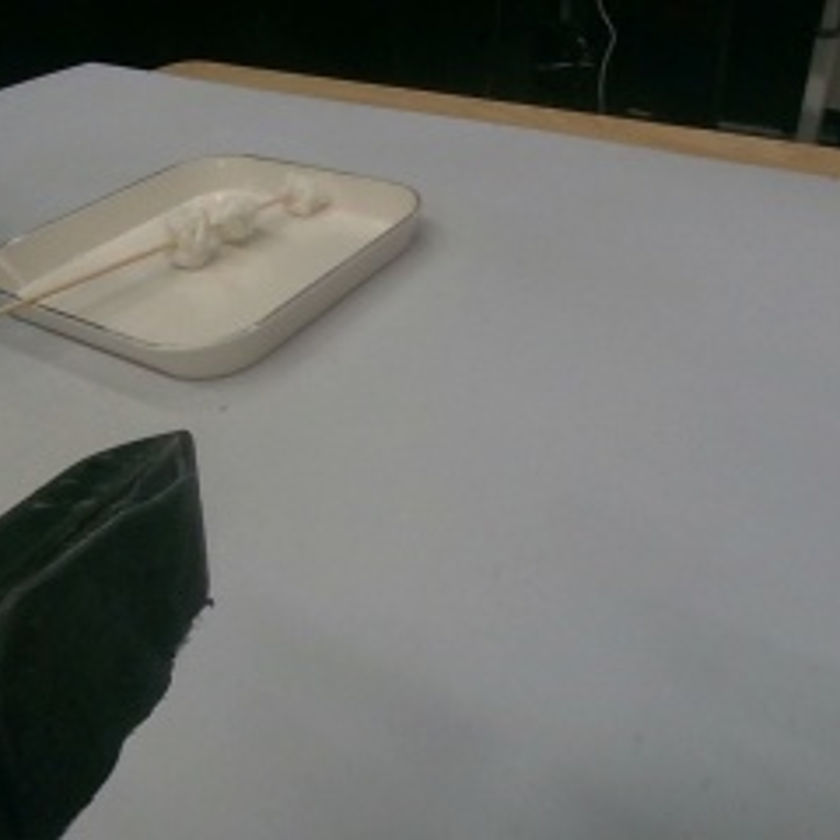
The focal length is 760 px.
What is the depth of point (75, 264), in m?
0.347
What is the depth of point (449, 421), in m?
0.251
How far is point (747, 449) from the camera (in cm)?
23.3
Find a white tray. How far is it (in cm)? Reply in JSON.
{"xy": [145, 295], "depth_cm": 32.1}
